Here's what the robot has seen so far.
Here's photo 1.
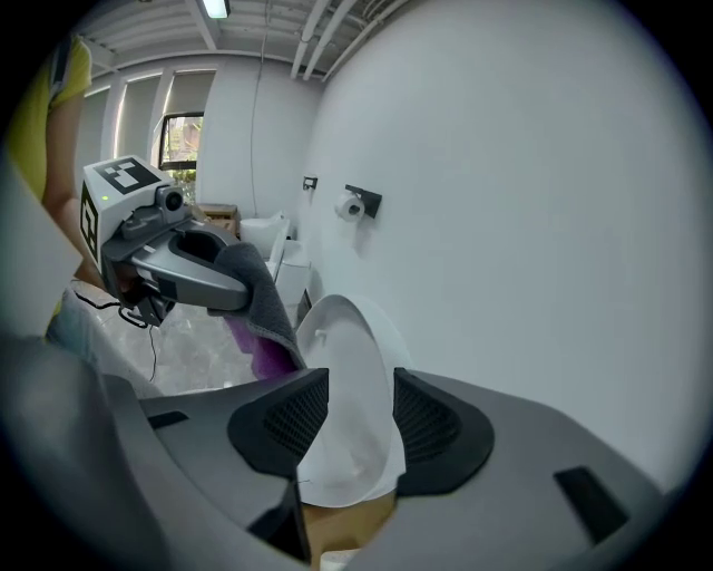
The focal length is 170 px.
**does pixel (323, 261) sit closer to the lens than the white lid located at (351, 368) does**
Nope

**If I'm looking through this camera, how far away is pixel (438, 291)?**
Close to 39.7 centimeters.

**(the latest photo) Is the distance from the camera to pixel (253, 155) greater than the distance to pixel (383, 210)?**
Yep

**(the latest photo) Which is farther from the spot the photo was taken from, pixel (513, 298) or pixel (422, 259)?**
That's pixel (422, 259).

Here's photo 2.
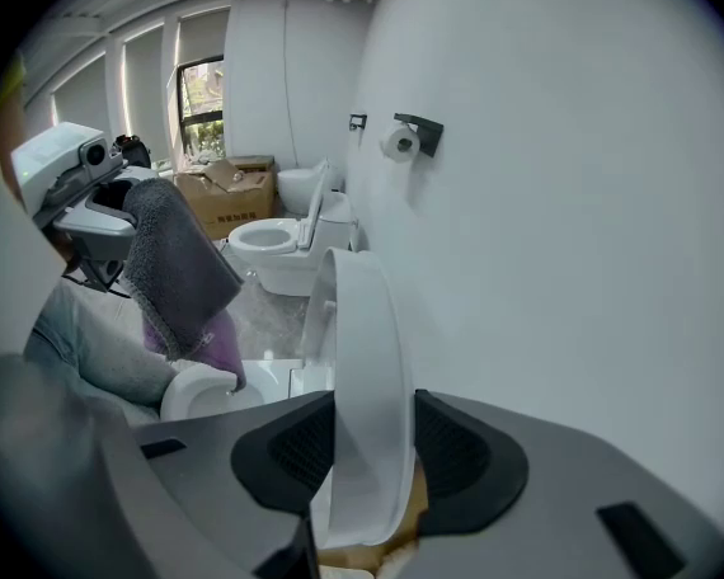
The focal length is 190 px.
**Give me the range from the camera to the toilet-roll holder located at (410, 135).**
Maybe 44.2 centimeters.

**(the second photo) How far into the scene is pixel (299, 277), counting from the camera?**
I'd estimate 122.1 centimeters.

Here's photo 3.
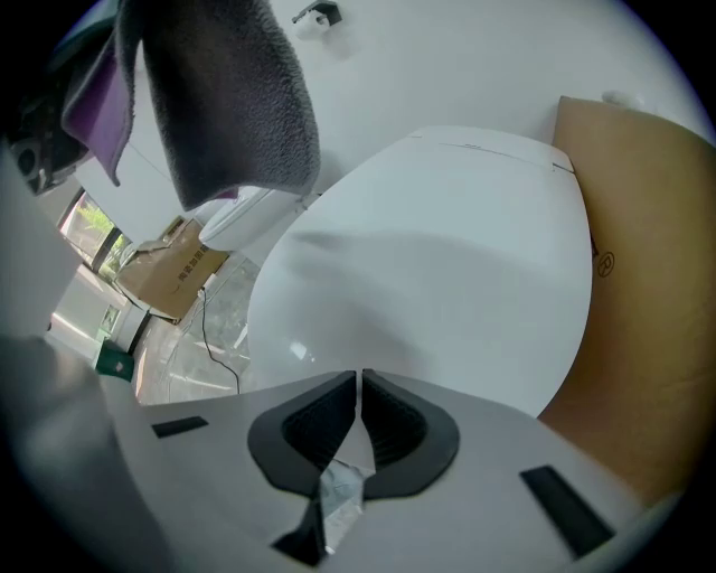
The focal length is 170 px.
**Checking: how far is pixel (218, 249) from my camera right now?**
Pixel (218, 249) sits about 67.1 centimeters away.

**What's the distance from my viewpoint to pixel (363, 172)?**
Its depth is about 27.6 centimeters.

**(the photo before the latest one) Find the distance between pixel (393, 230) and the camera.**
76.5 centimeters.

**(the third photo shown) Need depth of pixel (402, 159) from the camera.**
About 26.7 centimeters from the camera.

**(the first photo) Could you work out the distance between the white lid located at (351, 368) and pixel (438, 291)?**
roughly 29.0 centimeters

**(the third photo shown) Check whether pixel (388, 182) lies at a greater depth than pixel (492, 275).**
Yep

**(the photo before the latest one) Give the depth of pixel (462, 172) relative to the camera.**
It's about 36.0 centimeters away.

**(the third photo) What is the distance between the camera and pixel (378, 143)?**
Roughly 64.9 centimeters from the viewpoint.

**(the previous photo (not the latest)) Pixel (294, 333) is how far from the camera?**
Pixel (294, 333) sits about 112.2 centimeters away.

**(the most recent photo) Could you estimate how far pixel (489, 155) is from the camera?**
It's about 20.9 centimeters away.

